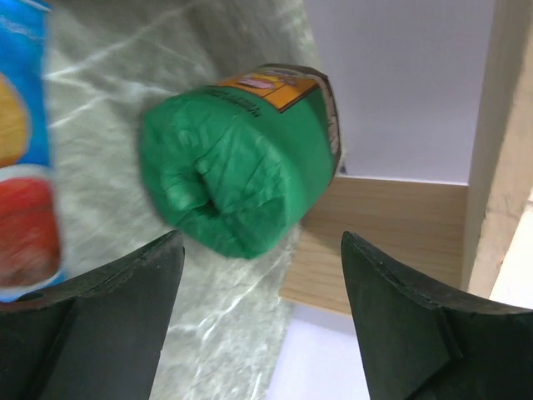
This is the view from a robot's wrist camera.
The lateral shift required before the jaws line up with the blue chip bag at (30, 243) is 0.100m to the left.
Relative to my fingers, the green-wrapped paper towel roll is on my left.
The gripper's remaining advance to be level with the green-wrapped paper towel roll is 0.049m.
